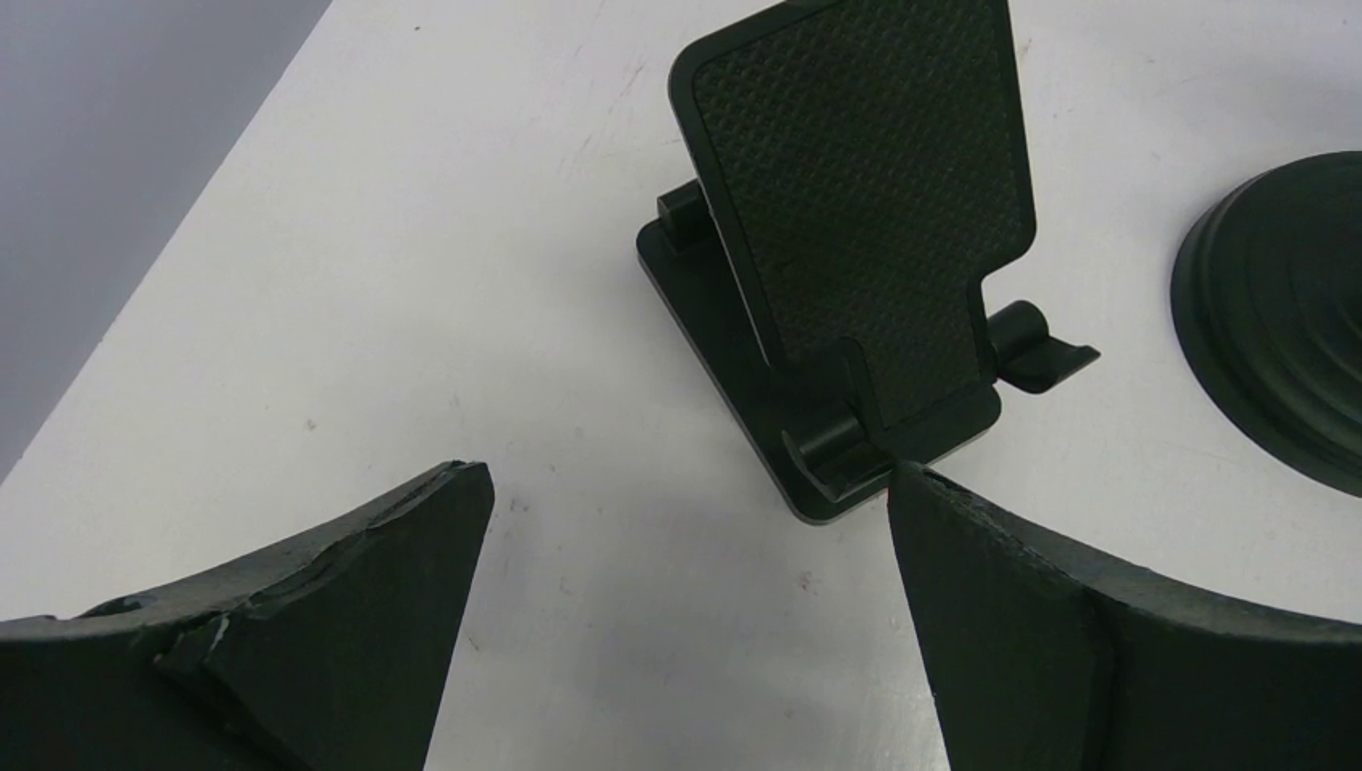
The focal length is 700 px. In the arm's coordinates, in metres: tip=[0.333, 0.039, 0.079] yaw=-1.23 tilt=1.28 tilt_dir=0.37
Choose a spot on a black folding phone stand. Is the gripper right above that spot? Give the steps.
Black folding phone stand: at (819, 252)
Spot straight below the gripper: (702, 542)
Error right in the image ~ 0.029 m
Error up in the image ~ 0.044 m
Image right, in the arm's axes = (cos(yaw), sin(yaw)) = (cos(-1.23), sin(-1.23)) = (0.334, -0.942)
Image up, in the arm's axes = (-sin(yaw), cos(yaw)) = (0.942, 0.334)
Move = error right * image right + error up * image up = 0.029 * (0.334, -0.942) + 0.044 * (0.942, 0.334) = (0.051, -0.013) m
Target = tip + move = (0.333, 0.039) + (0.051, -0.013) = (0.384, 0.026) m
Length of the move = sqrt(0.051**2 + (-0.013)**2) = 0.053 m
Lined up (within 0.02 m)? 0.053 >= 0.02, so no
